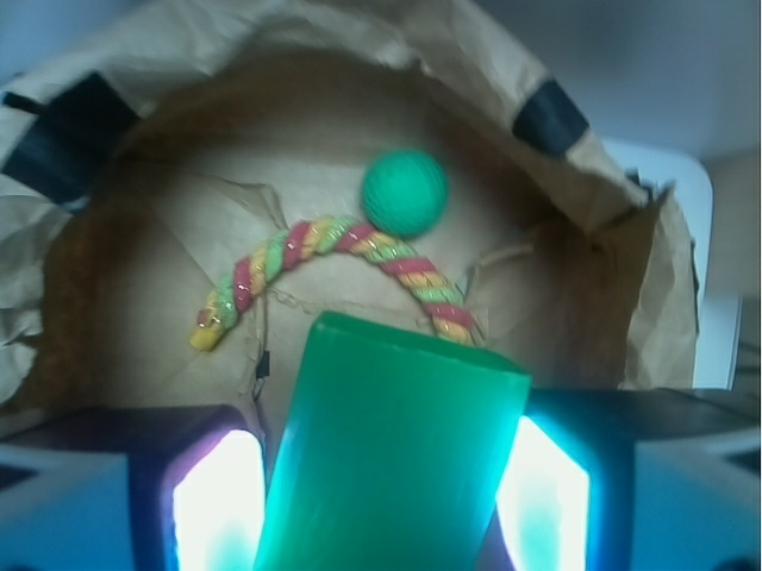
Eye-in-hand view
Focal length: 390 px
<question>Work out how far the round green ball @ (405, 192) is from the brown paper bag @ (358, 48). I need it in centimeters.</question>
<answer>It comes to 6.6 cm.</answer>
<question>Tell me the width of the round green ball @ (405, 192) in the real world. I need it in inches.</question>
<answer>That'd be about 1.6 in.</answer>
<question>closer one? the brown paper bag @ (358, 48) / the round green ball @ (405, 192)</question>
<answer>The brown paper bag, I think.</answer>
